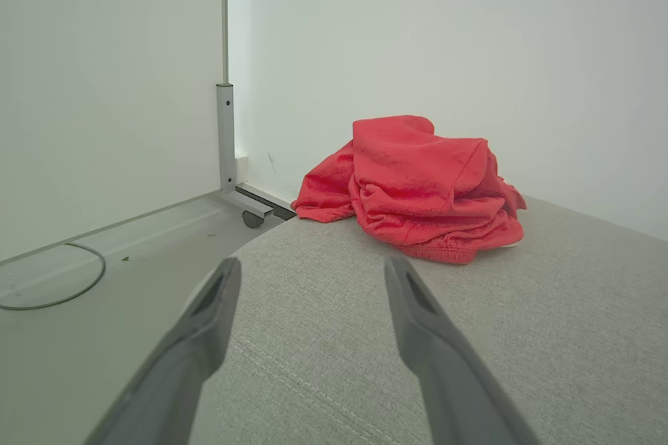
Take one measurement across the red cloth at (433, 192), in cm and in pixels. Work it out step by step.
Physical size ≈ 22.6 cm
Edges: (329, 156), (519, 222)
Size in the image = √((519 − 329)² + (222 − 156)²) = 201 px
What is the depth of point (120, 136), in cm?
77.9
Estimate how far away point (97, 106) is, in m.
0.71
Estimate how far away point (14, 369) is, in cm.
58.1
